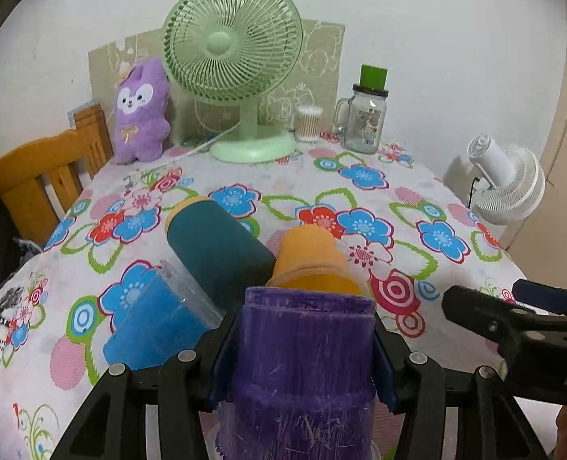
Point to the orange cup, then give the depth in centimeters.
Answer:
[312, 261], 15.5 centimeters

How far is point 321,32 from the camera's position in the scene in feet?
1.384

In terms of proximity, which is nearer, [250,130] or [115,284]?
[115,284]

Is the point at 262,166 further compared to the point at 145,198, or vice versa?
the point at 262,166

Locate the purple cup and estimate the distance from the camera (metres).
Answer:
[304, 370], 0.070 metres

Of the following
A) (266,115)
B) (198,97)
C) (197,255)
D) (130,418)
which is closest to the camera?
(130,418)

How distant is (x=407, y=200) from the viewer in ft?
1.152

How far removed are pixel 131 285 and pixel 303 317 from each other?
0.728 feet

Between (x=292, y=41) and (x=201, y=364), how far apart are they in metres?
0.370

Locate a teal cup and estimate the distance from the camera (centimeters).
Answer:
[217,253], 19.1 centimeters

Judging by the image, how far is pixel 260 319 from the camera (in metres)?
0.079

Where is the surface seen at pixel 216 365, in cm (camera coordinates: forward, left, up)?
(7.3, 2.4, -4.5)

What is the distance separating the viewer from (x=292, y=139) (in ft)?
1.602

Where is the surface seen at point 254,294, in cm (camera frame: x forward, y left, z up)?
(8.5, 1.0, -2.2)

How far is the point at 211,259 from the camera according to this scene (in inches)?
7.41

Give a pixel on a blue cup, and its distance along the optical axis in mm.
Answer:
(157, 326), 128 mm

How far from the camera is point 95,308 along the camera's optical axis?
19.3 cm

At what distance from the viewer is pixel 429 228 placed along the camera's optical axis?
299mm

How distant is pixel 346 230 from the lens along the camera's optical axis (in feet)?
0.954

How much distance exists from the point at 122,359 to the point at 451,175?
0.969 meters

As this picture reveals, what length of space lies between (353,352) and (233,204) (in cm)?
27.8
